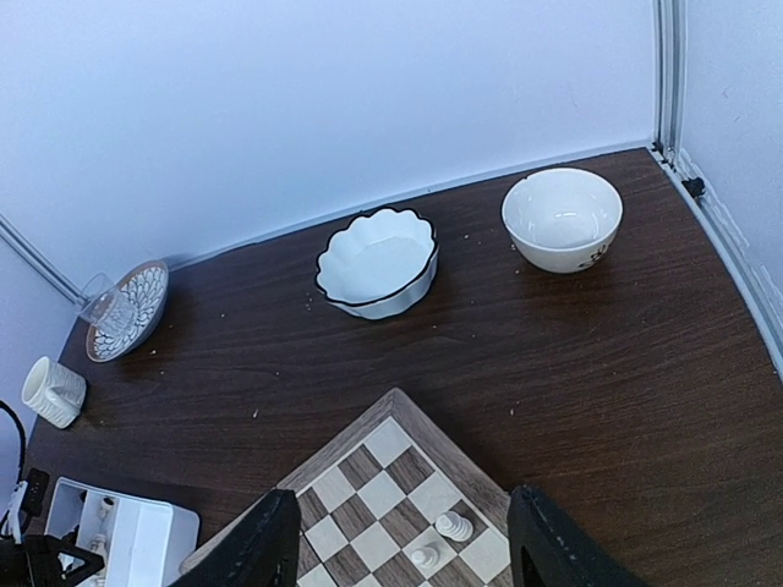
[request] Which way and how far, horizontally and vertically, to line the fingers up with the small cream pawn seen at <453, 526>? Report lengths in cm. Use signs: + is right and up.
[reply] [+3.7, -16.6]
[request] Align with the scalloped bowl seen at <376, 263>: left or right?
[reply] left
[request] My fingers vs the plain bowl seen at <560, 213>: how far apart, left to right? Report lengths in cm. Positive means right.
[reply] +16.9
